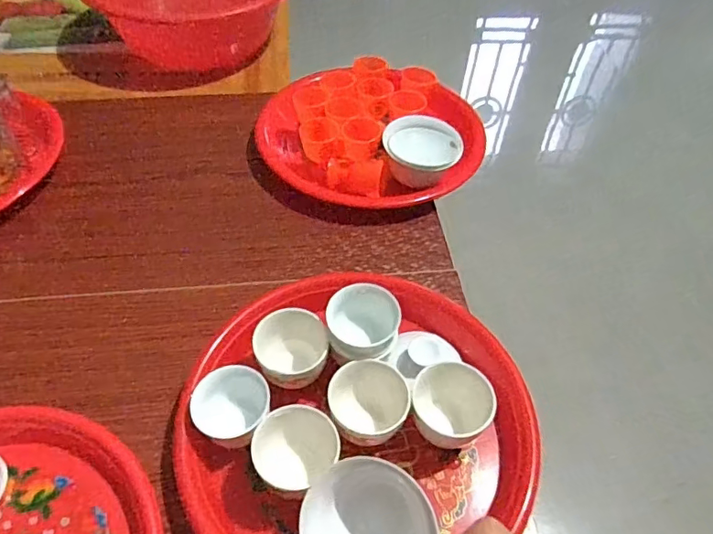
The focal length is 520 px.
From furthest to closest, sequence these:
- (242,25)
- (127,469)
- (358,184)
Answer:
(242,25) > (358,184) > (127,469)

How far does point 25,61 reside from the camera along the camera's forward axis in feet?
2.551

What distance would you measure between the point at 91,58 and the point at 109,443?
679 millimetres

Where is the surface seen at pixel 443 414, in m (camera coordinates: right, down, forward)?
(0.066, 0.111, 0.397)

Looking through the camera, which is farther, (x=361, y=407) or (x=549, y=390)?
(x=549, y=390)

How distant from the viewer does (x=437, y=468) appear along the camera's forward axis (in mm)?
388

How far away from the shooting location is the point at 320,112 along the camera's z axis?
0.565 meters

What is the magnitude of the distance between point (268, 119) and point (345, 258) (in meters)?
0.207

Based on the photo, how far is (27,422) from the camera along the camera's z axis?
0.375m

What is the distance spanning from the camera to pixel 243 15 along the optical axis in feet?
2.640

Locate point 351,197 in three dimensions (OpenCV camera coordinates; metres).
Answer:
(-0.006, -0.072, 0.548)

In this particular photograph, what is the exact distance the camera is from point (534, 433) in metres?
0.378

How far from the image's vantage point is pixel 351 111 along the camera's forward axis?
0.575 m

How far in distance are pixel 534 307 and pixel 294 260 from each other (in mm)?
650

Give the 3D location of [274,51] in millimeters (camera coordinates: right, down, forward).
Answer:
(-130, -341, 825)

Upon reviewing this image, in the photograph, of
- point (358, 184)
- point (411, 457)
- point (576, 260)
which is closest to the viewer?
point (411, 457)

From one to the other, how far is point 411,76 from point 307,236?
24.7cm

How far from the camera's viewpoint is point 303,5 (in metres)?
2.135

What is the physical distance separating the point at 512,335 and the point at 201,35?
0.773m

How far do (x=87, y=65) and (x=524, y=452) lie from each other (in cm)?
81.2

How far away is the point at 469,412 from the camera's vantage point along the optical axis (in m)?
0.401

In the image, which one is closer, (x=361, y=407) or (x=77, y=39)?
(x=361, y=407)

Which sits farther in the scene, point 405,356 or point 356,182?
point 356,182
